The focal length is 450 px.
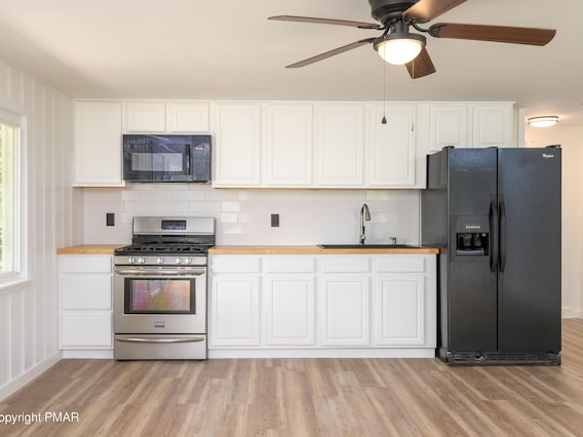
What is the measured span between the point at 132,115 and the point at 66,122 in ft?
1.79

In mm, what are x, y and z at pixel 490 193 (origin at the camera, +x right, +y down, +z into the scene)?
(1556, -197, 3581)

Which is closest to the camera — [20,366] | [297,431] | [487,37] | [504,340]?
[487,37]

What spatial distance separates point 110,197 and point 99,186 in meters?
0.31

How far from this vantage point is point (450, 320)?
11.8ft

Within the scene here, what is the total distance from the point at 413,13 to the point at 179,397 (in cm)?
256

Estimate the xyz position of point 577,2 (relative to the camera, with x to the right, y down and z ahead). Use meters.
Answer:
(1.36, -1.03, 2.19)

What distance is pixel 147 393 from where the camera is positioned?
2.95 metres

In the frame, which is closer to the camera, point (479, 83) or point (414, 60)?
point (414, 60)

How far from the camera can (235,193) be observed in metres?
4.27

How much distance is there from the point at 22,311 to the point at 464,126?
383cm

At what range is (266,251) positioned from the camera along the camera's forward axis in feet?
12.2

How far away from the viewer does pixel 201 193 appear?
13.9ft

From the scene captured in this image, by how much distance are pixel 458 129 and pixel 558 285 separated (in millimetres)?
1522

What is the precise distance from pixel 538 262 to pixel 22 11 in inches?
151

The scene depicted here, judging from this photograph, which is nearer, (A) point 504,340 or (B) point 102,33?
(B) point 102,33

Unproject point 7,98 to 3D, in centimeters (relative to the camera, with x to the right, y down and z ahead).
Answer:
(-186, -78, 289)

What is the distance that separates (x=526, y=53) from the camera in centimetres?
287

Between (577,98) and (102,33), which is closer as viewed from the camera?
(102,33)

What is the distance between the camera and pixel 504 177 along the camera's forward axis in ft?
11.8

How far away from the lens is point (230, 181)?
396 centimetres

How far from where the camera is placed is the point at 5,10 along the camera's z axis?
86.7 inches

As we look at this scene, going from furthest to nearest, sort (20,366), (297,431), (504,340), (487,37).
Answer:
1. (504,340)
2. (20,366)
3. (297,431)
4. (487,37)
